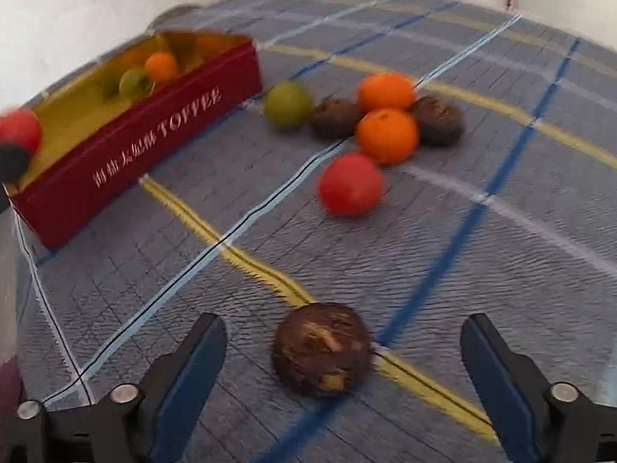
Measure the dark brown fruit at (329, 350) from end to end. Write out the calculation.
Actual size ≈ 3.8 cm
Endpoints: (271, 350), (374, 350)
Apparent size = 374 - 271 = 103 px
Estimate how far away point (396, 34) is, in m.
0.389
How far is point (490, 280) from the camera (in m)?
0.163
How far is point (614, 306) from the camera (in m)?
0.144
